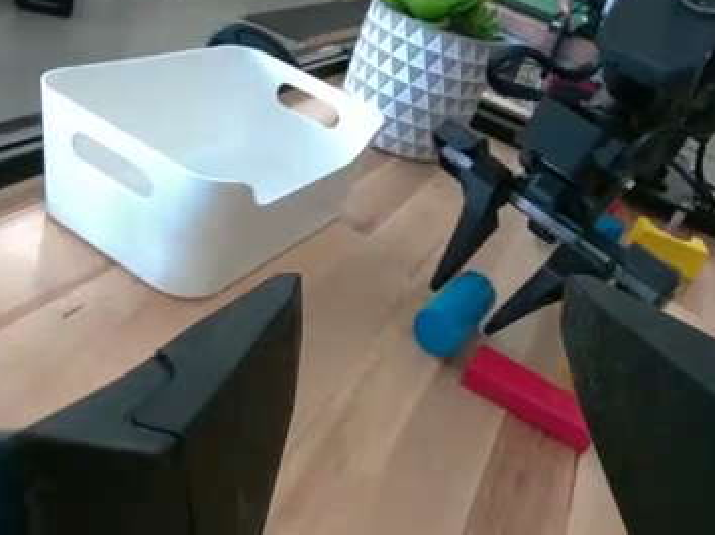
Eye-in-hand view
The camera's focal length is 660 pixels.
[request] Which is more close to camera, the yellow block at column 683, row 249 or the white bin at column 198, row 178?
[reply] white bin
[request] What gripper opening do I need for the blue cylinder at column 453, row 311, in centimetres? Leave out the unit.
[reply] 3.3
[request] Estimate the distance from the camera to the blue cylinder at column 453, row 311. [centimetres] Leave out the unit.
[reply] 38.0
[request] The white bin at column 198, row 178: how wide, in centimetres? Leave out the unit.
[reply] 18.5
